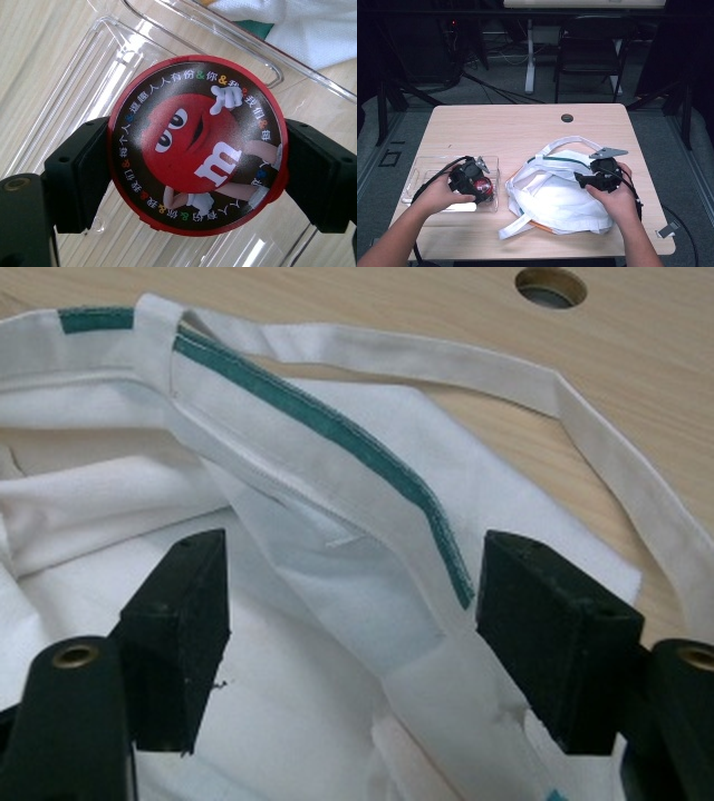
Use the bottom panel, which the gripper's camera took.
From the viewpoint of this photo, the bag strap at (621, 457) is 27.5 centimeters away.
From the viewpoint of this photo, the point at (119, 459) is 21.6 centimeters away.
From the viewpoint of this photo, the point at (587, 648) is 7.3 centimeters away.
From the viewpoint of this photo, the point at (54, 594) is 21.2 centimeters away.
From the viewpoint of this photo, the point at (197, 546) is 8.9 centimeters away.
